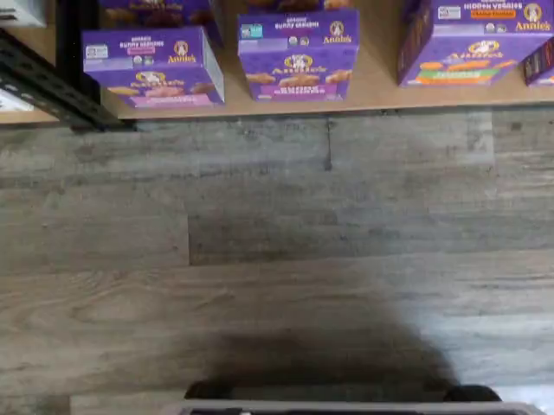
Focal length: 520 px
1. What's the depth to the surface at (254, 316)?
The surface at (254, 316) sits about 33.1 inches away.
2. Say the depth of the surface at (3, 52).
Close to 20.8 inches.
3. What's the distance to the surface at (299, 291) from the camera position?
It's roughly 33.1 inches from the lens.
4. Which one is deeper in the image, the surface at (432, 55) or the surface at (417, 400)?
The surface at (417, 400) is deeper.
